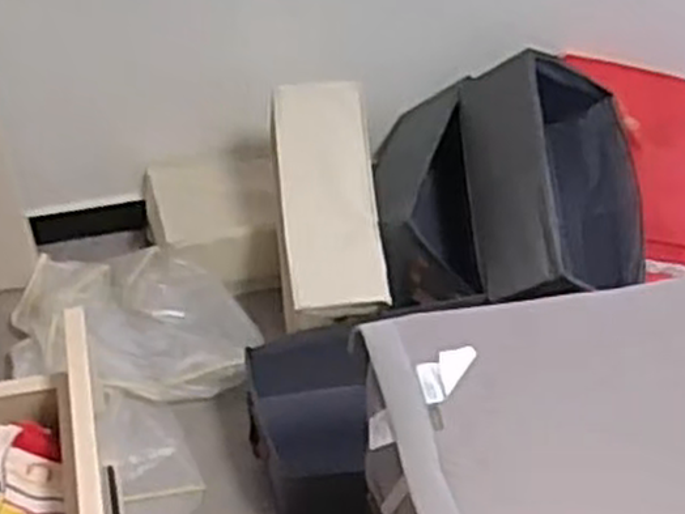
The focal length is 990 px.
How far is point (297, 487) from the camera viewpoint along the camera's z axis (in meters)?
1.638

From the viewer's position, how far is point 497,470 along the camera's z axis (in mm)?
1165

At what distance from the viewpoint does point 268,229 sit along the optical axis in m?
1.971

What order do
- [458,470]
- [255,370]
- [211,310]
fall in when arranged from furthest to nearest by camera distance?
1. [211,310]
2. [255,370]
3. [458,470]

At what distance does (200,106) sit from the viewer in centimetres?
200.5

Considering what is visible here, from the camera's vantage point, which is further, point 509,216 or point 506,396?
point 509,216

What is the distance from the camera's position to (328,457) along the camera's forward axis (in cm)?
164.8

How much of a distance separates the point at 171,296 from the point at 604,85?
3.126ft

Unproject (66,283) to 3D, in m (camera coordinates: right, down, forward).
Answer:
(-0.555, 0.053, 1.988)

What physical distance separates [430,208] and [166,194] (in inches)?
21.40

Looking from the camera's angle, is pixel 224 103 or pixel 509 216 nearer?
pixel 509 216

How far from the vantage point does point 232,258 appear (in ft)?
6.274

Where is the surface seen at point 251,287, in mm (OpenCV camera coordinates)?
(-178, 59, 1944)

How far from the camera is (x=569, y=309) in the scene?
139.9 cm

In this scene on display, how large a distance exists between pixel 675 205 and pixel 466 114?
48.2 centimetres

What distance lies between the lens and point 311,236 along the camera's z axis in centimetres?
174.4

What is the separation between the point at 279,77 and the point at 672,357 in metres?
1.016

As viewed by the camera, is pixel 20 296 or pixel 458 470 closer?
pixel 458 470

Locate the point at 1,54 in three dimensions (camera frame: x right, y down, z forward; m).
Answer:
(-0.579, -0.344, 1.700)

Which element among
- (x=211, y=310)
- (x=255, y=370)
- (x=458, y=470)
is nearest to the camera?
(x=458, y=470)

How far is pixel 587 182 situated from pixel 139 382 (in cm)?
95.6

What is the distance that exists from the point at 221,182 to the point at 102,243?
364mm

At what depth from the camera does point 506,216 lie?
71.29 inches
